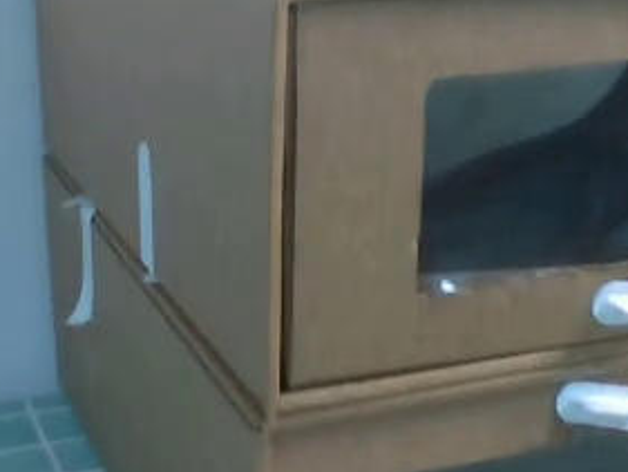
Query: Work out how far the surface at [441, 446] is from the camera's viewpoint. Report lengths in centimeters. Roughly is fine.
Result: 45 cm.
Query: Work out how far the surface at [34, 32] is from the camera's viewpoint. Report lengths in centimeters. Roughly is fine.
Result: 67 cm.
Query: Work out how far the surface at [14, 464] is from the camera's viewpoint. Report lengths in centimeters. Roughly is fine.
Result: 66 cm.
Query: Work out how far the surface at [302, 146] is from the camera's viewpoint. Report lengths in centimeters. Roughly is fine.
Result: 40 cm.
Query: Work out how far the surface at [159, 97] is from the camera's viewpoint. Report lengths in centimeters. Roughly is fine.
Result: 49 cm.
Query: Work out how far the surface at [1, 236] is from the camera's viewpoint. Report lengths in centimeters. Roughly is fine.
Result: 70 cm.
